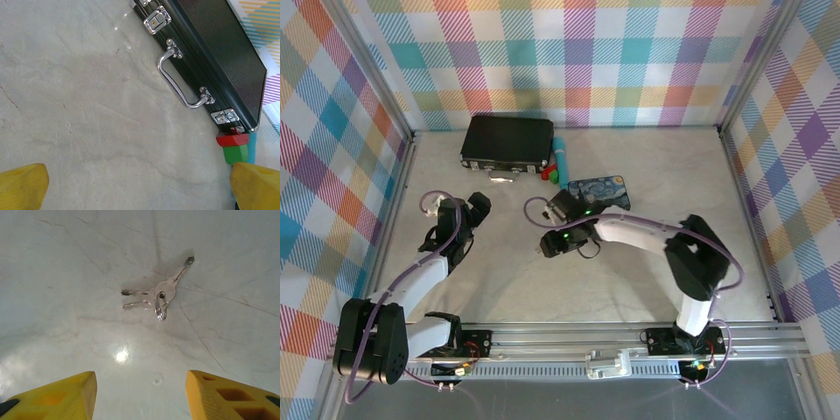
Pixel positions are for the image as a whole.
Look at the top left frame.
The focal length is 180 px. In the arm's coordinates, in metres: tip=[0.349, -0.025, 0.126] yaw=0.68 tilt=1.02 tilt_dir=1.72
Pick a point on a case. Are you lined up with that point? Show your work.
Case: pixel (209, 48)
Spot straight below the gripper: (66, 174)
Offset right in the image ≈ 0.161 m
Offset up in the image ≈ 0.174 m
Image right, in the arm's axes = (cos(yaw), sin(yaw)) = (cos(0.68), sin(0.68)) = (0.778, 0.629)
Image up, in the arm's axes = (-sin(yaw), cos(yaw)) = (-0.629, 0.778)
Move = offset right * image right + offset up * image up = 0.161 * (0.778, 0.629) + 0.174 * (-0.629, 0.778) = (0.016, 0.237) m
Goal = tip + move = (0.349, -0.025) + (0.016, 0.237) = (0.365, 0.212) m
Distance to move = sqrt(0.016^2 + 0.237^2) = 0.238 m
Lined up (within 0.02 m)? 0.238 >= 0.02, so no
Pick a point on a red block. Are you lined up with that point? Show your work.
Red block: pixel (232, 139)
Spot straight below the gripper: (66, 174)
Offset right in the image ≈ 0.267 m
Offset up in the image ≈ 0.055 m
Image right, in the arm's axes = (cos(yaw), sin(yaw)) = (cos(0.68), sin(0.68)) = (0.778, 0.629)
Image up, in the arm's axes = (-sin(yaw), cos(yaw)) = (-0.629, 0.778)
Move = offset right * image right + offset up * image up = 0.267 * (0.778, 0.629) + 0.055 * (-0.629, 0.778) = (0.173, 0.211) m
Goal = tip + move = (0.349, -0.025) + (0.173, 0.211) = (0.522, 0.186) m
Distance to move = sqrt(0.173^2 + 0.211^2) = 0.273 m
Lined up (within 0.02 m)? 0.273 >= 0.02, so no
